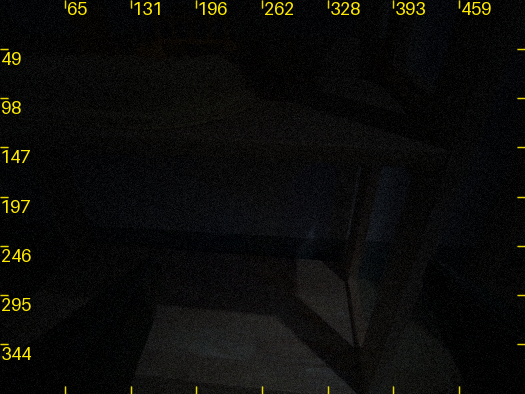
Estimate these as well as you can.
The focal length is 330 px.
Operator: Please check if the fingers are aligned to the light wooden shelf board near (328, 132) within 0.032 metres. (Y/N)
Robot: N.
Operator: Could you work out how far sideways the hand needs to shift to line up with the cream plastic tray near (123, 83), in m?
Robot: 0.129 metres left, more or less.
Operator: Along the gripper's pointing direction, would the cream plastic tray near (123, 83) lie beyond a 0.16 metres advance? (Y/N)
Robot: Y.
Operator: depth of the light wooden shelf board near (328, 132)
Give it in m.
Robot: Roughly 0.293 metres.
